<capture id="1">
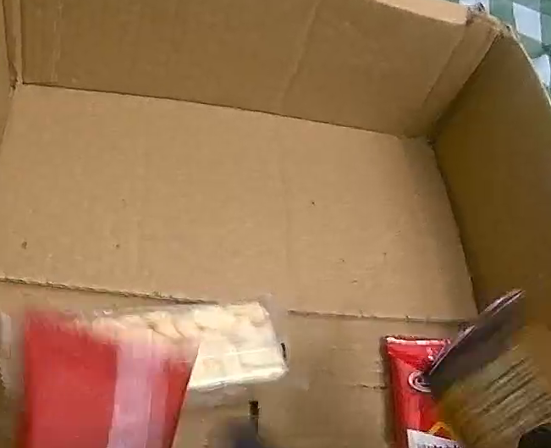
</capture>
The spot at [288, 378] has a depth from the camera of 27.7 centimeters.
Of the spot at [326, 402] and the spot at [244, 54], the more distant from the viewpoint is the spot at [244, 54].
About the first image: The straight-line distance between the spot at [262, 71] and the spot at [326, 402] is 17.7 centimeters.
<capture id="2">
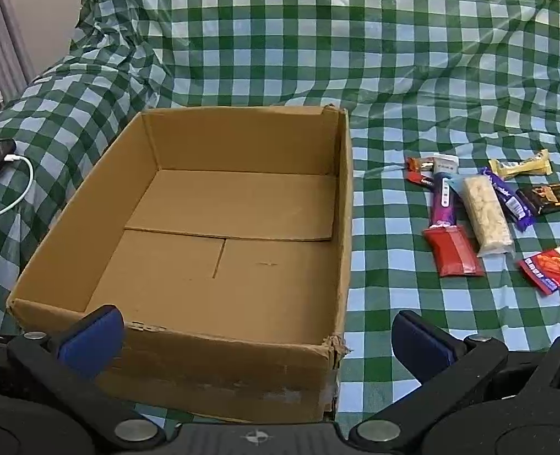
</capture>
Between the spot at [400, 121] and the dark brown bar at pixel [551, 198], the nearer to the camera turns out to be the dark brown bar at pixel [551, 198].
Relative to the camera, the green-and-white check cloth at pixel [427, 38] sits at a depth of 62.6 centimeters.
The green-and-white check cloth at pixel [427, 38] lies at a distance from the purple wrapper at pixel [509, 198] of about 32.1 centimeters.
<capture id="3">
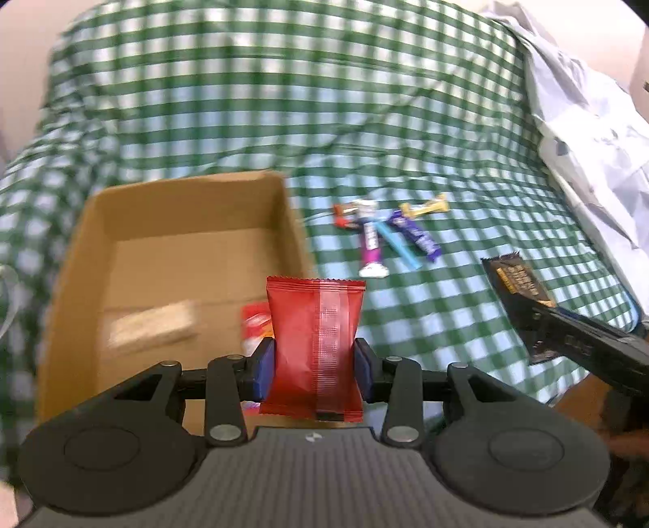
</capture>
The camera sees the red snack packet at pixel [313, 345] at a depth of 14.2 centimeters.
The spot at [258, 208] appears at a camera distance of 41.9 centimeters.
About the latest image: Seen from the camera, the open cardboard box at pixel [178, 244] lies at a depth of 41.2 centimeters.
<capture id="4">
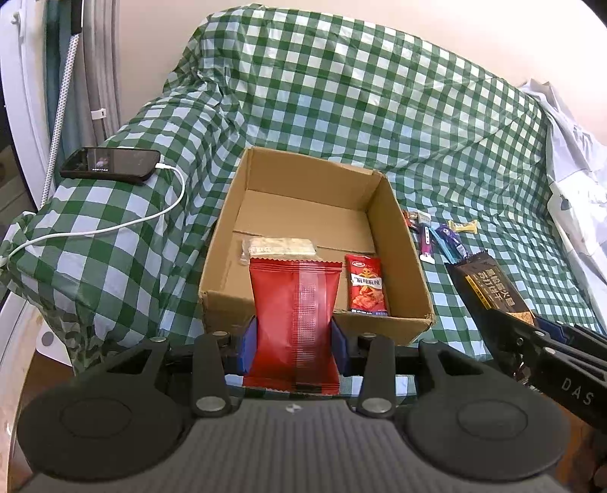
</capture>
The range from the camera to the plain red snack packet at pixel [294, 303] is 14.6 centimeters.
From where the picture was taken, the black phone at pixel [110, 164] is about 32.4 centimeters away.
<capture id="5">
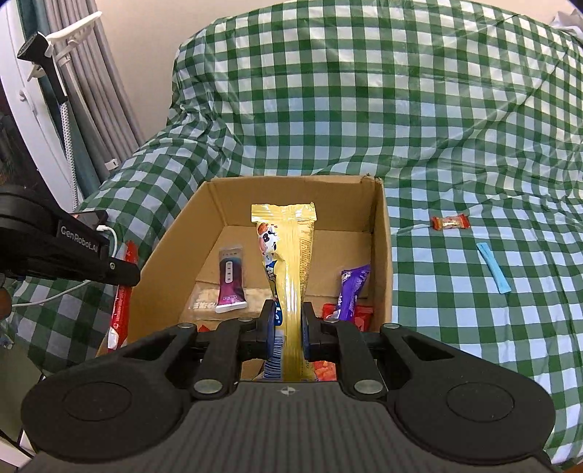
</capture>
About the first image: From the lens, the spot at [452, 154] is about 36.8 centimeters away.
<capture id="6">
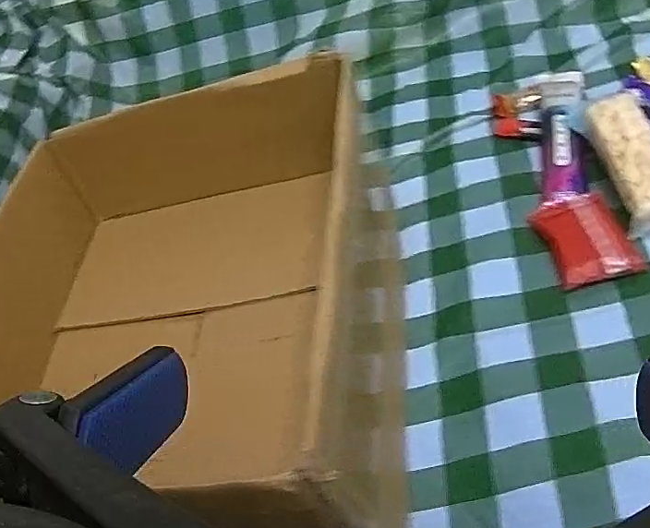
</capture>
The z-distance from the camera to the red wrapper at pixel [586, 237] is 42.3 centimeters.
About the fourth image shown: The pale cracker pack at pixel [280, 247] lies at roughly 43.4 centimeters from the camera.
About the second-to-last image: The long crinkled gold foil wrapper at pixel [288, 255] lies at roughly 13.5 centimeters from the camera.
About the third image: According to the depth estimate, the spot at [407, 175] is 62.1 centimeters from the camera.
